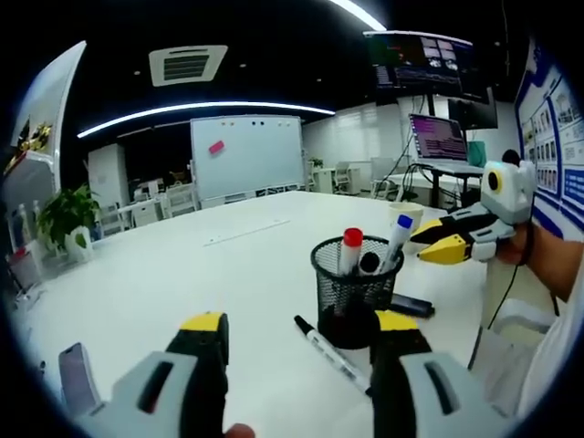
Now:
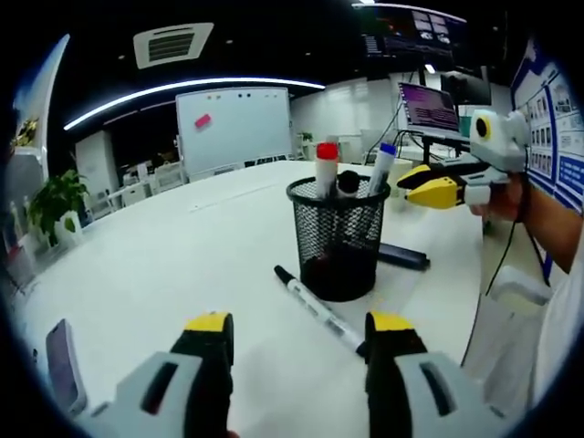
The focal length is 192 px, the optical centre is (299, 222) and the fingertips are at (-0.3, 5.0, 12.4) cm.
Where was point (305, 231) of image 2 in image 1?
[326, 294]
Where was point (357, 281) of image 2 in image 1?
[368, 333]
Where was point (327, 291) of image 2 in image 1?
[342, 341]
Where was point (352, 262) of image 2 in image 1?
[365, 316]
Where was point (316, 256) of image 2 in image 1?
[333, 308]
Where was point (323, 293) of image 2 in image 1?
[338, 343]
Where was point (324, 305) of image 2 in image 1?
[339, 353]
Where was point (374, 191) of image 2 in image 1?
[389, 260]
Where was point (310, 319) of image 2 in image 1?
[326, 365]
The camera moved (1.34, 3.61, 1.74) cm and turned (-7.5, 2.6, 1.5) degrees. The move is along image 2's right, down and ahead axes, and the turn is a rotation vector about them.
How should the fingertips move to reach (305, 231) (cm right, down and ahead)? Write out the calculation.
Match in image 1: (326, 294)
Lens distortion: too large to triangulate
Depth ≈ 15.0 cm
Right of the camera = (x − centre x) × depth ÷ focal length = (305 − 299) × 15.0 ÷ 192 = 0.5 cm
Down from the camera = (y − centre y) × depth ÷ focal length = (231 − 222) × 15.0 ÷ 192 = 0.7 cm
From the fingertips = (right, down, depth) − fingertips = (0.5, 0.7, 15.0) − (-0.3, 5.0, 12.4) = (0.8, -4.3, 2.6) cm
Between the fingers? no
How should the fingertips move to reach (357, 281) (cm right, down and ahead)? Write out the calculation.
Match in image 1: (368, 333)
Lens distortion: too large to triangulate
Depth ≈ 15.7 cm
Right of the camera ≈ 5.1 cm
Down from the camera ≈ 5.2 cm
From the fingertips = (right, down, depth) − fingertips = (5.1, 5.2, 15.7) − (-0.3, 5.0, 12.4) = (5.4, 0.2, 3.3) cm
Between the fingers? no
